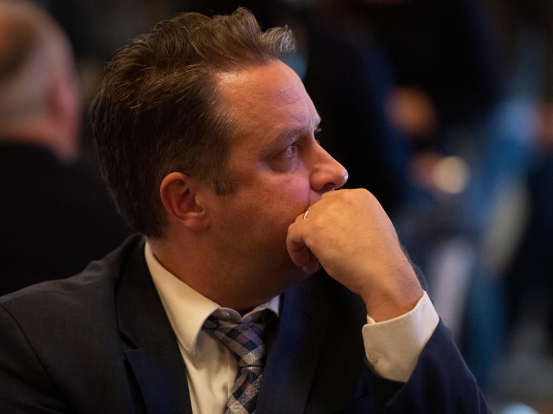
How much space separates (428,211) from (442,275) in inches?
11.0

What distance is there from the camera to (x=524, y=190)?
31.8 feet

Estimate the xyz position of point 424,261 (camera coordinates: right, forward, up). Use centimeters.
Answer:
(58, 713, -21)

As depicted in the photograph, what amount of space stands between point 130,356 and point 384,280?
19.7 inches

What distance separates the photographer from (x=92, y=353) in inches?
130

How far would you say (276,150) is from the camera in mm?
3471

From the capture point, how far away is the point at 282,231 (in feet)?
11.5

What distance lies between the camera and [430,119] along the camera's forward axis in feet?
26.1

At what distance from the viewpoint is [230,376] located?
3.52m

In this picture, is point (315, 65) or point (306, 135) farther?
point (315, 65)

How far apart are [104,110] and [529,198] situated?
6283 mm

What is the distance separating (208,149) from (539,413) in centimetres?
460

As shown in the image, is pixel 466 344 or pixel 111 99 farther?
pixel 466 344

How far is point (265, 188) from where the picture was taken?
348 centimetres

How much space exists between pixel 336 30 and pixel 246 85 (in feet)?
10.6

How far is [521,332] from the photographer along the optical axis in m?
9.76

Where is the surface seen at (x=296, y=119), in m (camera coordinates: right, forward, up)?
(0.04, 3.50, 0.17)

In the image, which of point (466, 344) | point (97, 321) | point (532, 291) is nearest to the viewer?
point (97, 321)

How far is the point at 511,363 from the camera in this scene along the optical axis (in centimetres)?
908

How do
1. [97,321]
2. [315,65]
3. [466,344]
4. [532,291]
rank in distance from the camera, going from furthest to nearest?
[532,291]
[466,344]
[315,65]
[97,321]

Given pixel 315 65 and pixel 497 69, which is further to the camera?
pixel 497 69

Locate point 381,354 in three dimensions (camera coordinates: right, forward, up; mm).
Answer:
(186, 3198, -259)

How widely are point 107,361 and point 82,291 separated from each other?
239 mm
